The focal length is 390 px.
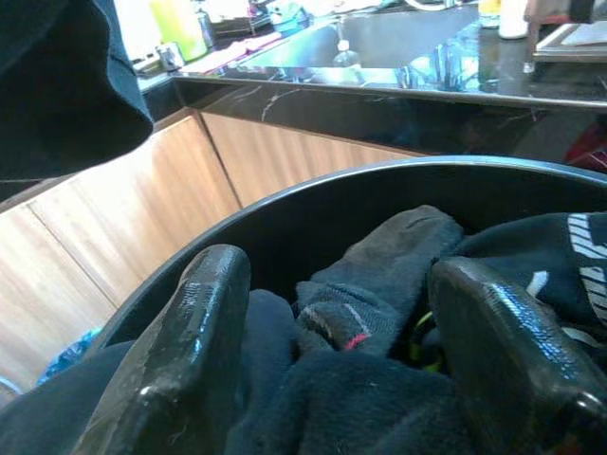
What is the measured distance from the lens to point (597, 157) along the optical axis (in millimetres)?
386

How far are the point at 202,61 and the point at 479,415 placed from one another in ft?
3.997

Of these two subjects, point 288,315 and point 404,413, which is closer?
point 404,413

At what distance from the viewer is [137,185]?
3.622 feet

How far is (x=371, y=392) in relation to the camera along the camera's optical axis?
0.103 meters

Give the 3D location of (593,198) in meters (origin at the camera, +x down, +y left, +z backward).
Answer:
(-0.016, -0.150, -0.198)

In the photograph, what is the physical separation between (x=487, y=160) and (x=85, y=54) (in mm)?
213

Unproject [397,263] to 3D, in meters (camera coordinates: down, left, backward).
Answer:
(0.021, -0.057, -0.235)

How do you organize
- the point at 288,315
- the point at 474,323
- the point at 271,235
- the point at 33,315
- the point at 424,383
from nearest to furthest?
the point at 474,323 → the point at 424,383 → the point at 288,315 → the point at 271,235 → the point at 33,315

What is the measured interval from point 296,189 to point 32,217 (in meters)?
0.941

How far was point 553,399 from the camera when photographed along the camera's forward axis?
5.7 centimetres

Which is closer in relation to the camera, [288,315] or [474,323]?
[474,323]

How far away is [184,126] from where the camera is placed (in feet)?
3.798

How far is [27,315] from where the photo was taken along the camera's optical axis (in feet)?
3.212

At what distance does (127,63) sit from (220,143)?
96.6 centimetres

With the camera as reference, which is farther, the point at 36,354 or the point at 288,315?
the point at 36,354

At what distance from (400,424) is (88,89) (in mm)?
180

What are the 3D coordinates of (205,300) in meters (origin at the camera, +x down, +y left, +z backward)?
(0.013, 0.018, -0.071)

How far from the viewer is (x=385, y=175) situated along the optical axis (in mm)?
259

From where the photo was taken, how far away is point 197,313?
0.224ft

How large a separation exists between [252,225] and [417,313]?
0.393 ft

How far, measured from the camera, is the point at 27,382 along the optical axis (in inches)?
40.18

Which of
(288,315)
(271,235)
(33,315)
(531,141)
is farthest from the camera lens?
(33,315)
